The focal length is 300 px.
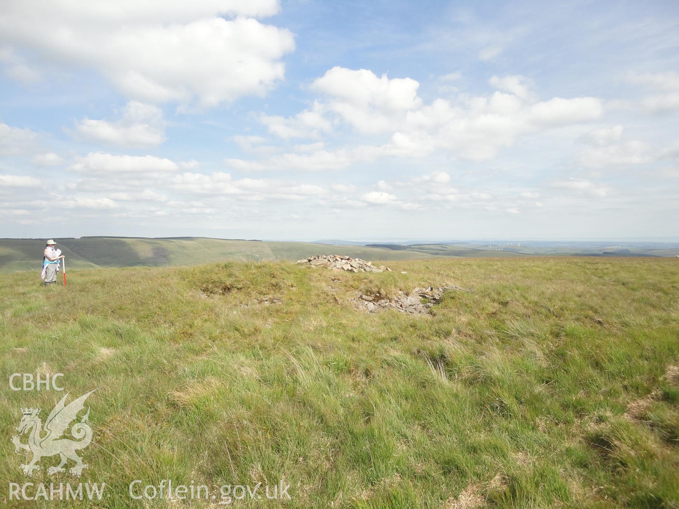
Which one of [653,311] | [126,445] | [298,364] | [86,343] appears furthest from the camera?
[653,311]

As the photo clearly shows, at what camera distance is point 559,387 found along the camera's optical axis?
553 centimetres

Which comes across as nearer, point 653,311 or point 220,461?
point 220,461

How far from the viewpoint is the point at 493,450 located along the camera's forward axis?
392cm

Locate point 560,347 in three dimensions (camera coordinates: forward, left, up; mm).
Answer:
(7043, -5232, -2216)

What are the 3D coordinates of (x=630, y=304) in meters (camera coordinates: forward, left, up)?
(11.30, -11.06, -1.92)

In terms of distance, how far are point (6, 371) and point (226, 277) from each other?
8.87 metres

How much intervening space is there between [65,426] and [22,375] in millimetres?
3308

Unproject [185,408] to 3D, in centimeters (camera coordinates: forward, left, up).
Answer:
(495, 256, -257)

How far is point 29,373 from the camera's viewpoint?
21.2ft

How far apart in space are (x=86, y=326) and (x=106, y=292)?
406 cm

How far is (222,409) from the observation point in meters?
4.88

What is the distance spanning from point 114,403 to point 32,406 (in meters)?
1.39

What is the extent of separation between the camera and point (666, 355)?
625 centimetres

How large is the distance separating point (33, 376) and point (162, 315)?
4.45m

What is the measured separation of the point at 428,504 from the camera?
317 centimetres

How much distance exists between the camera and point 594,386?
5352 mm

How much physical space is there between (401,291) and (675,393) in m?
10.5

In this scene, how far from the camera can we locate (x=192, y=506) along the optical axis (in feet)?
10.4

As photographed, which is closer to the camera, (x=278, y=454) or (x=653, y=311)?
(x=278, y=454)

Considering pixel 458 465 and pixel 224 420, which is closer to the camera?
pixel 458 465

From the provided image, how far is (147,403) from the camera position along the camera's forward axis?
5145mm

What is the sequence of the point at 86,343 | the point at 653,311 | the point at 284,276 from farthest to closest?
the point at 284,276 → the point at 653,311 → the point at 86,343
